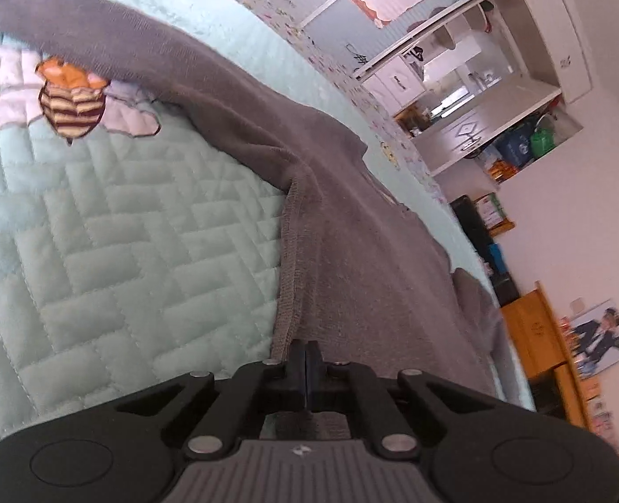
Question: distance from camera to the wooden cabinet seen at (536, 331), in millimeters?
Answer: approximately 1238 mm

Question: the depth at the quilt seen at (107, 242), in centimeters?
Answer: approximately 10.7 cm

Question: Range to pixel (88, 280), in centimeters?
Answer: approximately 9.3 cm

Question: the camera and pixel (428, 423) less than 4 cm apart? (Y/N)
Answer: N

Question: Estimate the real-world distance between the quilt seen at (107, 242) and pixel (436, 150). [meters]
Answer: approximately 3.058 m

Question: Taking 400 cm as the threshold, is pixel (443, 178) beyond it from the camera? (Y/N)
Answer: N

